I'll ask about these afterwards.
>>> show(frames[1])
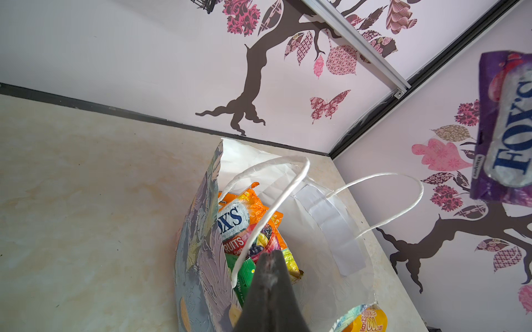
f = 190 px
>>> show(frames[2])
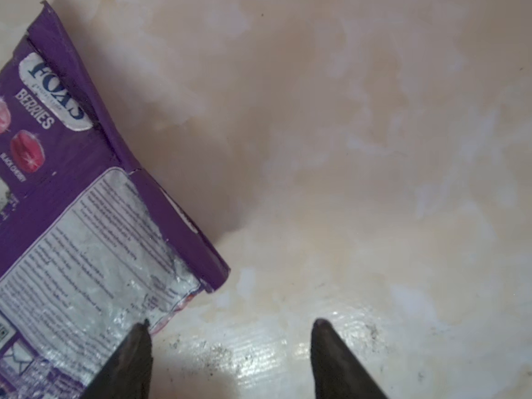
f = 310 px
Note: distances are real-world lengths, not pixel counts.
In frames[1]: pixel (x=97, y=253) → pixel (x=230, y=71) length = 18 inches
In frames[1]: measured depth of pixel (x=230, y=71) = 20 inches
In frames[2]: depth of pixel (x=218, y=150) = 5 inches
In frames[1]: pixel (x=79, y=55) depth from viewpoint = 15 inches
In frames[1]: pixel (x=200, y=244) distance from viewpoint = 7 inches
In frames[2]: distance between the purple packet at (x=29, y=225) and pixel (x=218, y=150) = 3 inches
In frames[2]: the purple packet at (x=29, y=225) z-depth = 4 inches
